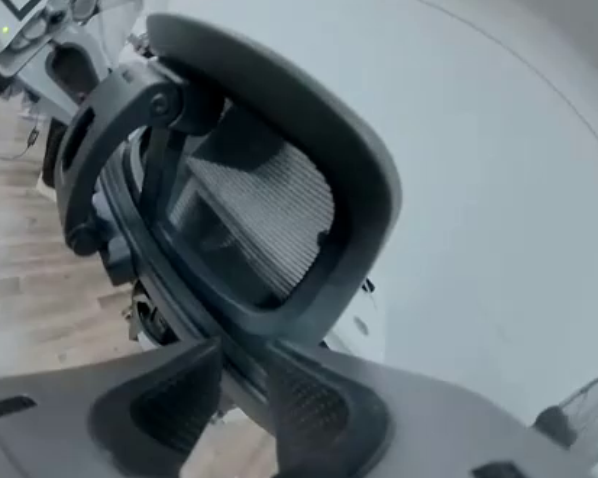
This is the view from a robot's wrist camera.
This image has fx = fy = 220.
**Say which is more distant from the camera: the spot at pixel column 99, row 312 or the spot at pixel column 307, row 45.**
The spot at pixel column 307, row 45, by depth.

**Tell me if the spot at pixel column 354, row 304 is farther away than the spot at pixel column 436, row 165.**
nope

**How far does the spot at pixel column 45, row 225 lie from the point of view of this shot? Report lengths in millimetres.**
That's 718 millimeters.

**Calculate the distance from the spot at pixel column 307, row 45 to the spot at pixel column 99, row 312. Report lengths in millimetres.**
Somewhere around 1903 millimeters.

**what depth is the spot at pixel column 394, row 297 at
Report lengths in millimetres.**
1105 millimeters.

